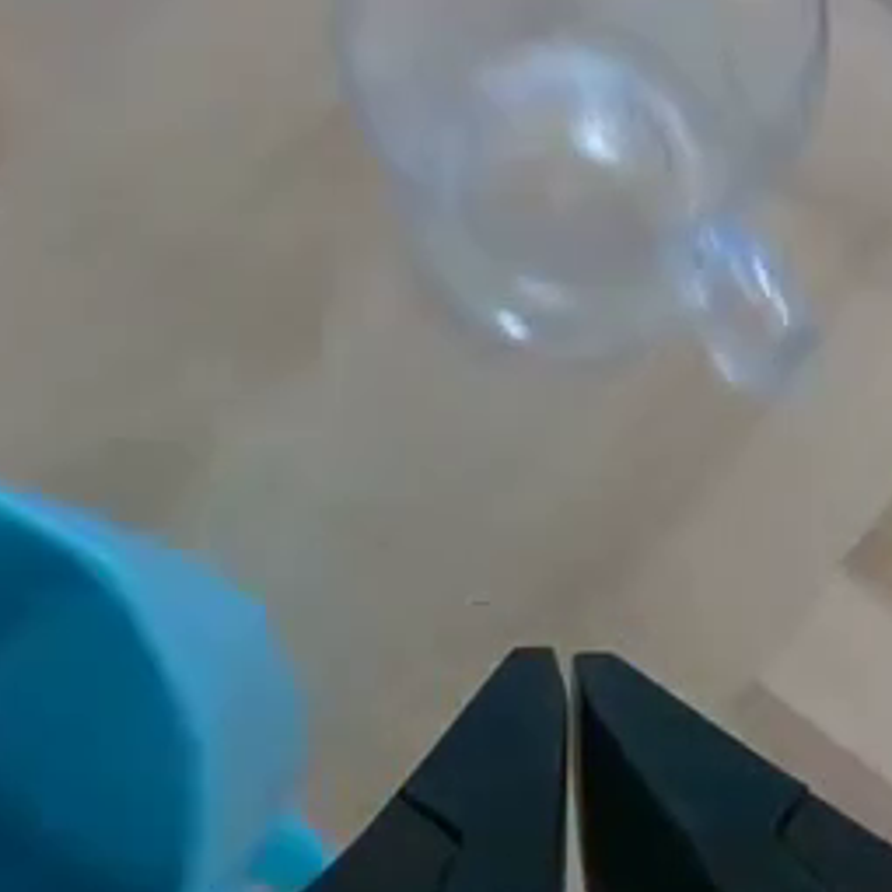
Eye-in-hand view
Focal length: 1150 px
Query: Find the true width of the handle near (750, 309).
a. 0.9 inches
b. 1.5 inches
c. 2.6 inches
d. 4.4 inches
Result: a
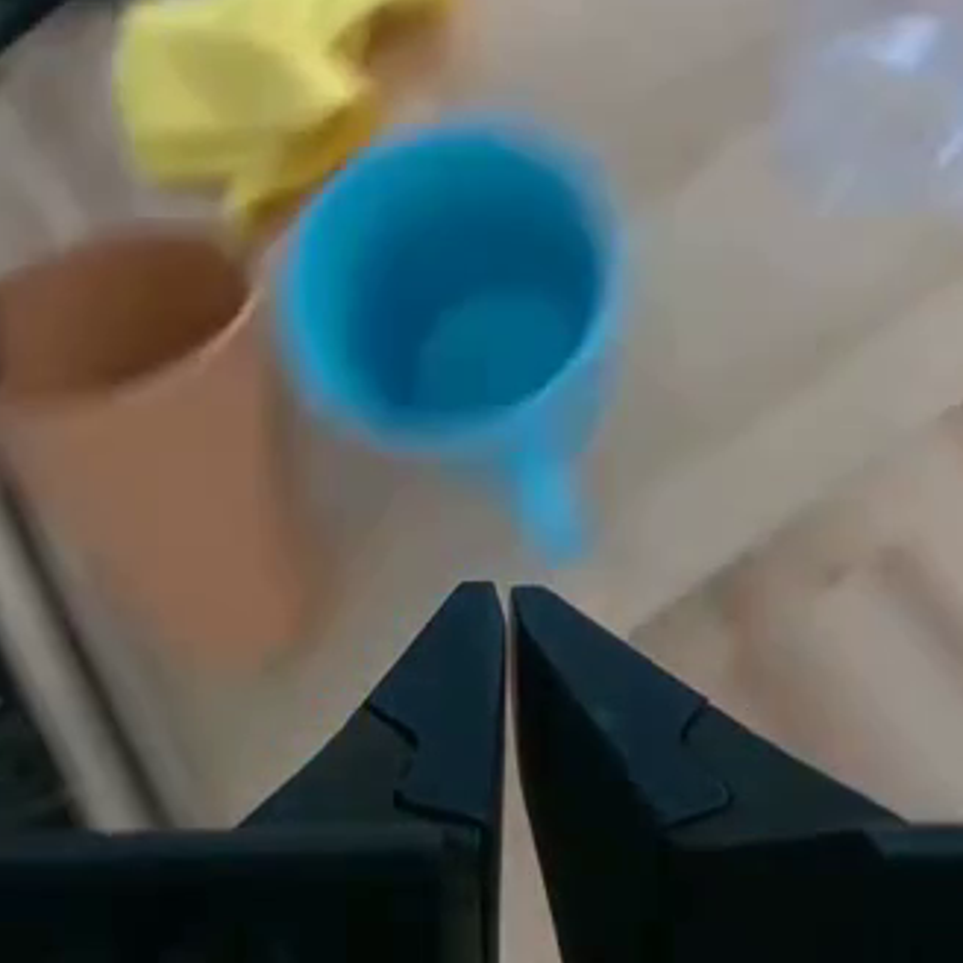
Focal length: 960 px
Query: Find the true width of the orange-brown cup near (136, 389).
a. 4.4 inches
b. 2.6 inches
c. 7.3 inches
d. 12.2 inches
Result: b
